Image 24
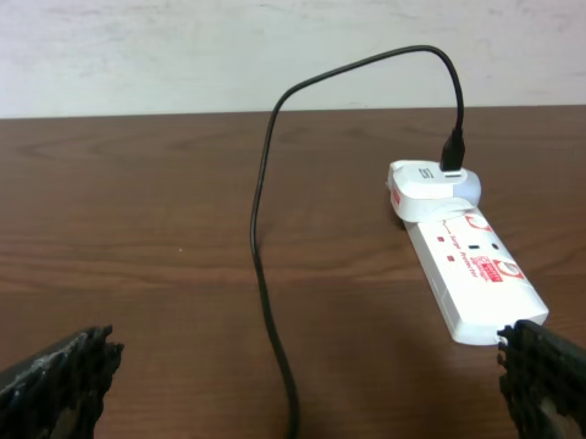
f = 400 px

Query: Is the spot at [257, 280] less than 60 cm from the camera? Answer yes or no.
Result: Yes
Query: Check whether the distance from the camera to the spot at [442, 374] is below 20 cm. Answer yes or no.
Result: No
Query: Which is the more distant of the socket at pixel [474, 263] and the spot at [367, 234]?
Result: spot at [367, 234]
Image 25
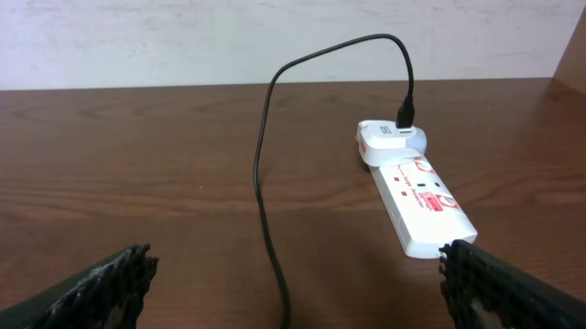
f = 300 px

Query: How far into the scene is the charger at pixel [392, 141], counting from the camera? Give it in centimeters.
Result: 31.1
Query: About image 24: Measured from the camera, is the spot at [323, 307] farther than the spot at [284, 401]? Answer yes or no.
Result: Yes
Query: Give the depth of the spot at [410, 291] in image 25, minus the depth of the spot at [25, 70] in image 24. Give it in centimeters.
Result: -30.6
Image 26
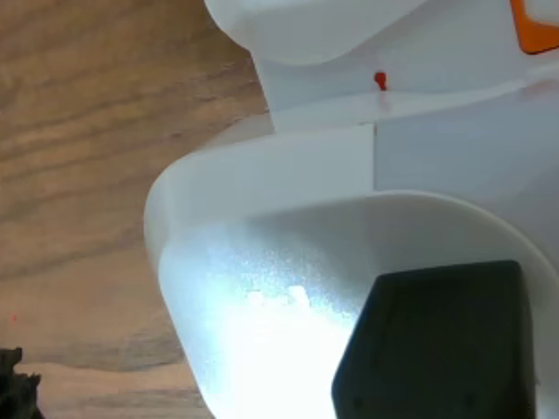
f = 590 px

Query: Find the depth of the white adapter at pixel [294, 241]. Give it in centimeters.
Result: 7.3
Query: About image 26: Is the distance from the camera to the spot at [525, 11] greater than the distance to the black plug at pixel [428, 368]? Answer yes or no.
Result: Yes
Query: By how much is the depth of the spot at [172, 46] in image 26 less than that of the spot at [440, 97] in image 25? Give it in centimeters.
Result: 37.6
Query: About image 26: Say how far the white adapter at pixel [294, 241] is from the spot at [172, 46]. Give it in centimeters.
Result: 7.7
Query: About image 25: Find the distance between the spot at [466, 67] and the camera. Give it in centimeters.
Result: 58.5
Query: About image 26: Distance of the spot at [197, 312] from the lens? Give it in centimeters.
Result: 8.4
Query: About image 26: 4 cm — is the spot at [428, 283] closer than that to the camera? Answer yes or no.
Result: No
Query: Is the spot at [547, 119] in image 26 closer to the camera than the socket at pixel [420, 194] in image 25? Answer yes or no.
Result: Yes
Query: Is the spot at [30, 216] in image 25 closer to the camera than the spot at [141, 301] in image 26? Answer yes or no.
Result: No
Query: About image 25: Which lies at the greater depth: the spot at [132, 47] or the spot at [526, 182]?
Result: spot at [132, 47]
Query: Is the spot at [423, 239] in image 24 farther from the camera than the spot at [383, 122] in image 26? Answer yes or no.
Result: Yes
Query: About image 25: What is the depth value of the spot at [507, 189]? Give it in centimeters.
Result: 32.3
